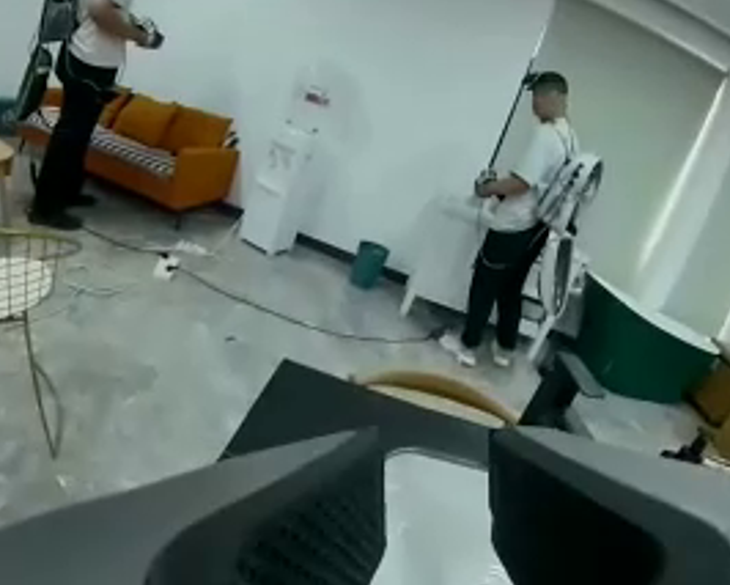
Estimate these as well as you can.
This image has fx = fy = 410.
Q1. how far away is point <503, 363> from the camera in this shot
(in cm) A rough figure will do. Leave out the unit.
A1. 237

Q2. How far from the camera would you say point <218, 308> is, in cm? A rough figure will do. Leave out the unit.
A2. 206

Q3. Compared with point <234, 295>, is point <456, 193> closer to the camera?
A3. No

